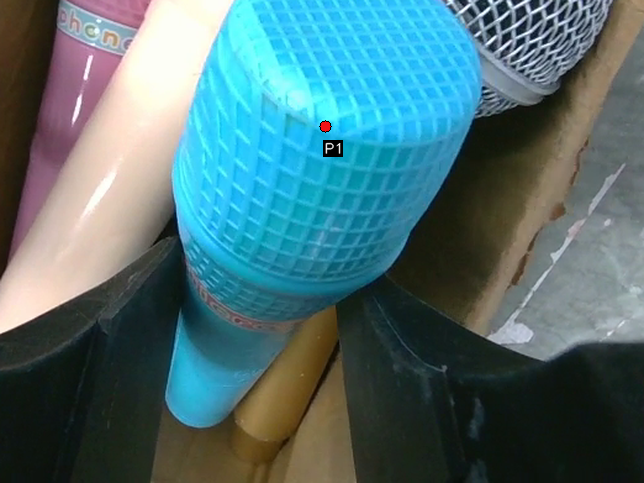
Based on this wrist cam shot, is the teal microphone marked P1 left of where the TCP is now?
No.
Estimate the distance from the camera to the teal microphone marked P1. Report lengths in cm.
Around 7.1 centimetres.
